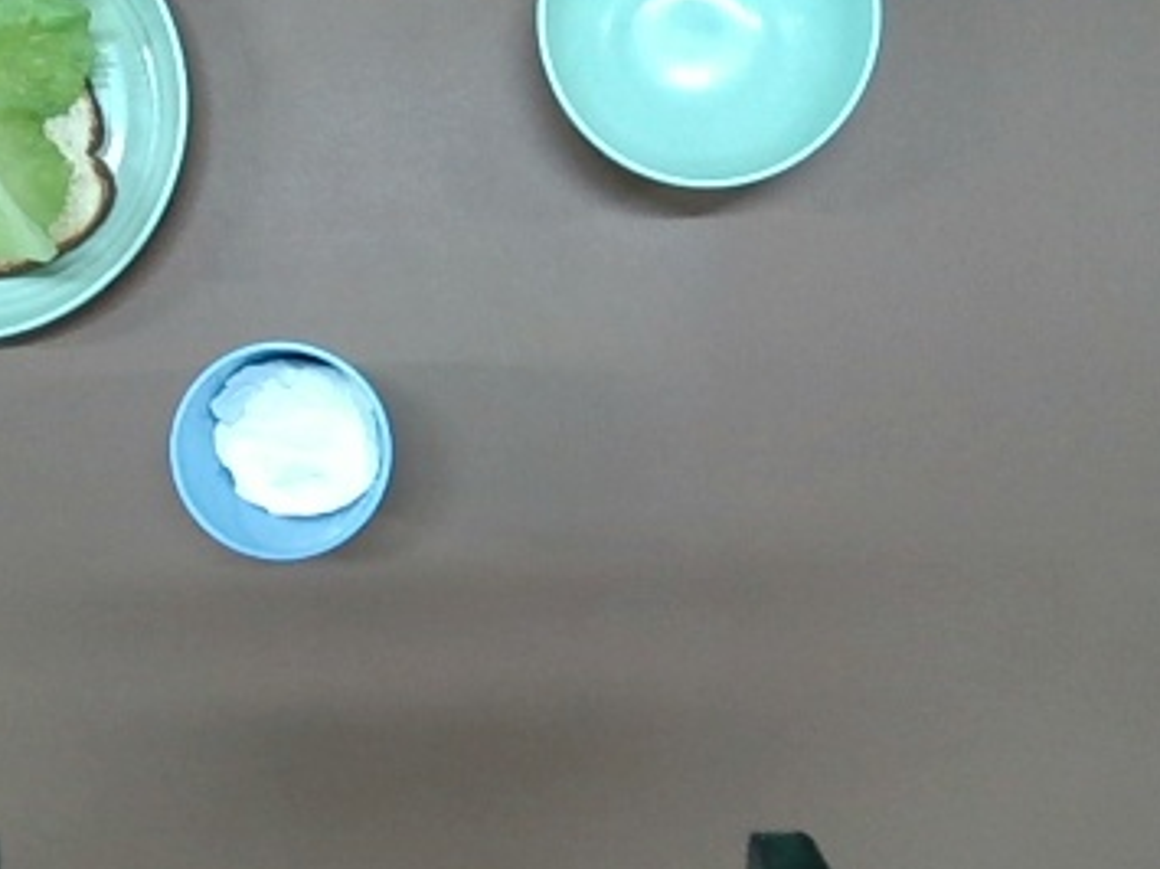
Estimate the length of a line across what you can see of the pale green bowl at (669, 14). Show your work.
True size ≈ 13.6 cm
Endpoints: (537, 14), (880, 14)
Apparent size = 880 − 537 = 343 px
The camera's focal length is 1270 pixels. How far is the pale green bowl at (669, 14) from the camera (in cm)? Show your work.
Distance from the camera = focal length × true size ÷ apparent size = 1270 × 13.6 ÷ 343 = 50.4 cm
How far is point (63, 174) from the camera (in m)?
0.528
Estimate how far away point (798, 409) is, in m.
0.556
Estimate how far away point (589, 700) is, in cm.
56.2
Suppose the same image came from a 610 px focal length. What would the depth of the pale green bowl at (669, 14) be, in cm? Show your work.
Distance from the camera = focal length × true size ÷ apparent size = 610 × 13.6 ÷ 343 = 24.2 cm
